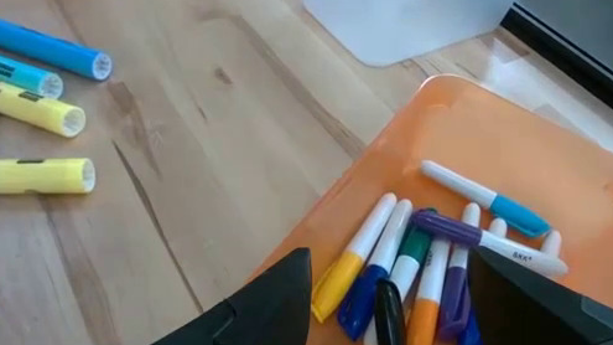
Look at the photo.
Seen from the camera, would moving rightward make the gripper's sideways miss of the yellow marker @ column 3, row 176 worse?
yes

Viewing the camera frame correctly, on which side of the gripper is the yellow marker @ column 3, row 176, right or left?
left

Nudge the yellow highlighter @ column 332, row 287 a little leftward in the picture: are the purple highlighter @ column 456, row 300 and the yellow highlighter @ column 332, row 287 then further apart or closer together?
further apart

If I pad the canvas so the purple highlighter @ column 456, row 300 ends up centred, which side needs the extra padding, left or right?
right

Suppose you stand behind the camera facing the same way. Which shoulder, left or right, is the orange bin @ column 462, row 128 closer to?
right

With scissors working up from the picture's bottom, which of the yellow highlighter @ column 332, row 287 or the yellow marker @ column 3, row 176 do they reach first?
the yellow highlighter

